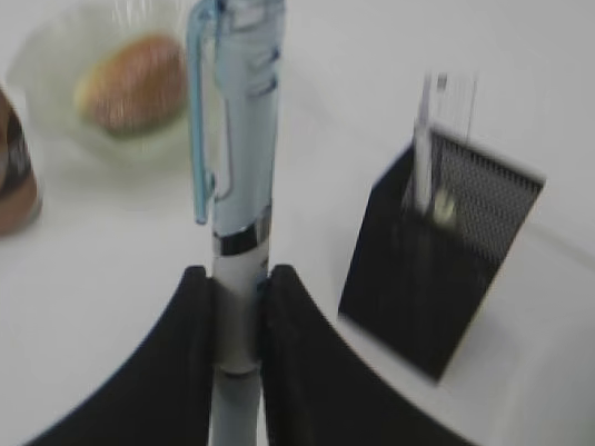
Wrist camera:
Which is nearest the camera out of the pen holder at (423,271) and the pale blue pen at (240,16)? Tell me briefly. The pale blue pen, it seems.
Quick question, how long is the pen holder at (423,271) (inches)? Tell me briefly. close to 5.1 inches
